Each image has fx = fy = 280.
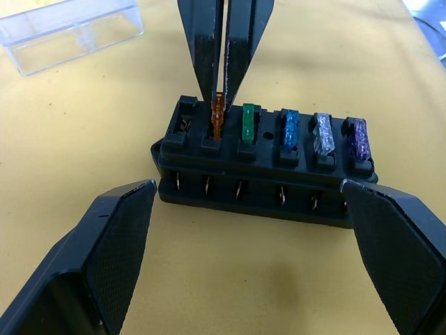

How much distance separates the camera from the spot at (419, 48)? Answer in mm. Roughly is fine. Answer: about 216 millimeters
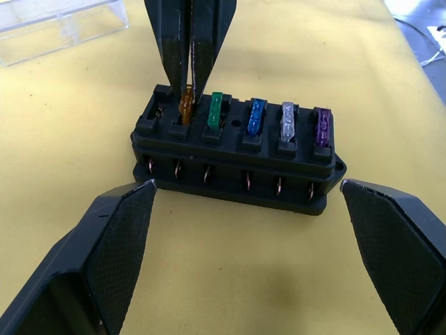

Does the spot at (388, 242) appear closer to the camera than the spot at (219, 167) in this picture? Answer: yes
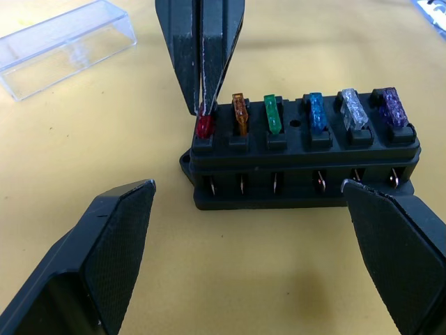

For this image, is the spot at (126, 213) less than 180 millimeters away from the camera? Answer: yes
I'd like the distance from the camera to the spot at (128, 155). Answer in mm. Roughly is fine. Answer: about 145 millimeters
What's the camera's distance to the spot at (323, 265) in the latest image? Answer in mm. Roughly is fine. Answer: about 105 millimeters
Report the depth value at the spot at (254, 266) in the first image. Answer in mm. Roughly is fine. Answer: about 115 millimeters
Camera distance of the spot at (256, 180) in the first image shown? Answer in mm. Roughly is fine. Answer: about 118 millimeters
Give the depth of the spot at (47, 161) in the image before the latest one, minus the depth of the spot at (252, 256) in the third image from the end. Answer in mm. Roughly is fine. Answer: 25 millimeters
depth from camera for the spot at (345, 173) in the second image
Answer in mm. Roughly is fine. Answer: about 146 millimeters
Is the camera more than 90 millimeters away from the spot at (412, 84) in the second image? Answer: yes
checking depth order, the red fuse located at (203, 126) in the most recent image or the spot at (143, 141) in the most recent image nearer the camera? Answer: the red fuse located at (203, 126) in the most recent image
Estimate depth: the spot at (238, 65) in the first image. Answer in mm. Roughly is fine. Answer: about 106 millimeters
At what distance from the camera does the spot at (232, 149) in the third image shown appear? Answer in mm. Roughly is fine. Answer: about 112 millimeters
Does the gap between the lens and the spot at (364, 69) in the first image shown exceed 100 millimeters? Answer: yes
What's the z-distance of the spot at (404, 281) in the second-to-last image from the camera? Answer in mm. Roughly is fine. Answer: about 69 millimeters
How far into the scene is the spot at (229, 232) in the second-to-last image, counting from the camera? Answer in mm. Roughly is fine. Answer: about 126 millimeters
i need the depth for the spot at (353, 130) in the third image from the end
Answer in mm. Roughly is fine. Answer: about 120 millimeters
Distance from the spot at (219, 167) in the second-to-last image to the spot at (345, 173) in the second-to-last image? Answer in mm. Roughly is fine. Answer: about 70 millimeters
